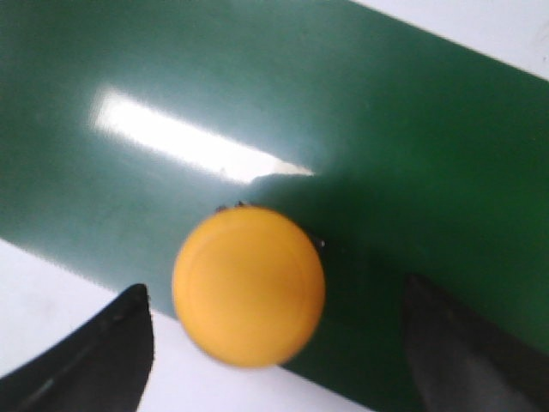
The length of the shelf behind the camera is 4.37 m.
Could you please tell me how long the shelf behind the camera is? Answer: The shelf behind the camera is 4.37 m long.
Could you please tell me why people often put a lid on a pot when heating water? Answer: A lid keeps heat and steam in, so the water boils sooner.
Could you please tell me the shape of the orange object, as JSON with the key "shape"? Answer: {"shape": "round"}
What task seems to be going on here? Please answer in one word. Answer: Grasping
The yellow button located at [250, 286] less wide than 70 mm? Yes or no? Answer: yes
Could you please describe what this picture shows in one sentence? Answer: A blurry close-up shows a round orange object in front of a shiny dark green surface, with a pale background and two dark, out-of-focus gripper tips at the lower edge.
